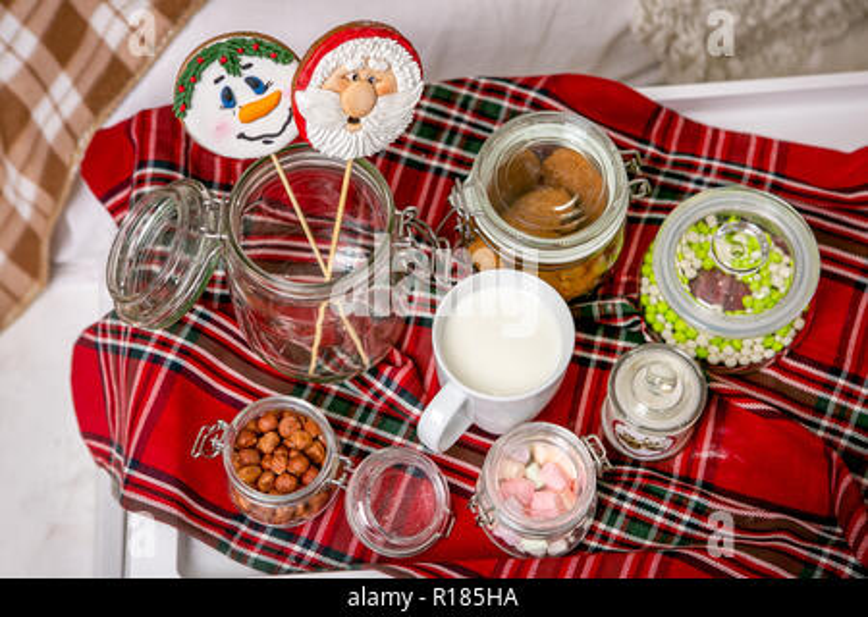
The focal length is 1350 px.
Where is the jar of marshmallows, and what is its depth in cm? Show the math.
Pixel: (539, 490)
Edge pixels: (502, 548), (573, 434)
Span in the image = sqrt((573 - 502)^2 + (548 - 434)^2) = 134 px
Real span ≈ 8.5 cm
Depth = focal length * real span / span in the image = 1350 * 8.5 / 134 = 85.6 cm
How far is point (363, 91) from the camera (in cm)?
75.8
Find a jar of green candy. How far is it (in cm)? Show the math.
Pixel: (730, 278)
Edge pixels: (683, 349), (782, 199)
Span in the image = sqrt((782 - 683)^2 + (349 - 199)^2) = 180 px
Real span ≈ 11.4 cm
Depth = focal length * real span / span in the image = 1350 * 11.4 / 180 = 85.5 cm
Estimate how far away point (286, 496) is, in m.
0.840
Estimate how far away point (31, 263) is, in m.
1.052
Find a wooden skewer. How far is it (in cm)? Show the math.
Pixel: (323, 265)
Edge pixels: (276, 155), (365, 365)
Span in the image = sqrt((365 - 276)^2 + (365 - 155)^2) = 228 px
Real span ≈ 14.7 cm
Depth = focal length * real span / span in the image = 1350 * 14.7 / 228 = 87.0 cm
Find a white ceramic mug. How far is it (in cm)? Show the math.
Pixel: (477, 402)
Edge pixels: (442, 450), (542, 282)
Span in the image = sqrt((542 - 442)^2 + (450 - 282)^2) = 196 px
Real span ≈ 12.0 cm
Depth = focal length * real span / span in the image = 1350 * 12.0 / 196 = 82.7 cm
